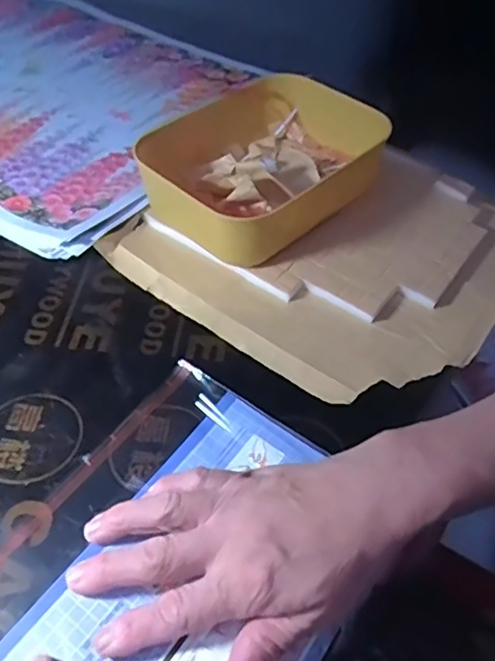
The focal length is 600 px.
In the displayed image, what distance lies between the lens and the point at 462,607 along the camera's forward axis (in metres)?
0.669

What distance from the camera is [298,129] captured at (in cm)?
55.6

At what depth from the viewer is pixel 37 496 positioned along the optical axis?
0.341 meters

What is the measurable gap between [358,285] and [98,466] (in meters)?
0.228

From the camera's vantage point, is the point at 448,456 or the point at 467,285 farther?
the point at 467,285

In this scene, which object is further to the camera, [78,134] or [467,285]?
[78,134]

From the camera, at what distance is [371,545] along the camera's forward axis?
0.921 ft

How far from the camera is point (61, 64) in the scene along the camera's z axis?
661 mm

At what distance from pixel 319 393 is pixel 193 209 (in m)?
0.155

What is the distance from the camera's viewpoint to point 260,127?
1.802ft

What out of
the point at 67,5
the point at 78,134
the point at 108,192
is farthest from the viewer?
the point at 67,5

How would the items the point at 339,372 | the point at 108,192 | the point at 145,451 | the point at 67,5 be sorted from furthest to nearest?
1. the point at 67,5
2. the point at 108,192
3. the point at 339,372
4. the point at 145,451

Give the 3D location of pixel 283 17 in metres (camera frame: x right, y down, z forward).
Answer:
(0.056, -0.484, 0.924)

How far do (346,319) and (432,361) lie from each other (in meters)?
0.068

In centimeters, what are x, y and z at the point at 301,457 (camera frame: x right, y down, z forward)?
(3.3, 7.8, 36.2)

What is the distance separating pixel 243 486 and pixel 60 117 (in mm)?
436

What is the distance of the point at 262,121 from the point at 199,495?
1.187ft

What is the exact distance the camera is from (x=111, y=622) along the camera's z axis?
0.946ft

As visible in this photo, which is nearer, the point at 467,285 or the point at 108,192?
the point at 467,285

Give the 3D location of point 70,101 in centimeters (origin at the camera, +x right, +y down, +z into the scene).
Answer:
(-17.9, -23.2, 60.7)

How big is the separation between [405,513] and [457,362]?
158mm

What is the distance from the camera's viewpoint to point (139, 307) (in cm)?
44.1

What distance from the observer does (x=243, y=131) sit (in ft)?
1.772
